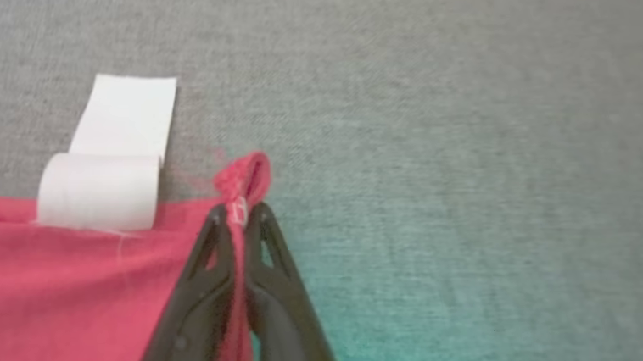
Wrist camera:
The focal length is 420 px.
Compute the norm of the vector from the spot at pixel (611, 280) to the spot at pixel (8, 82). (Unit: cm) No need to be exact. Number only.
19
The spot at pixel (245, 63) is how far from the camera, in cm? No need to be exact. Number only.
13
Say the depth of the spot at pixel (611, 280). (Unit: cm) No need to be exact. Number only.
13
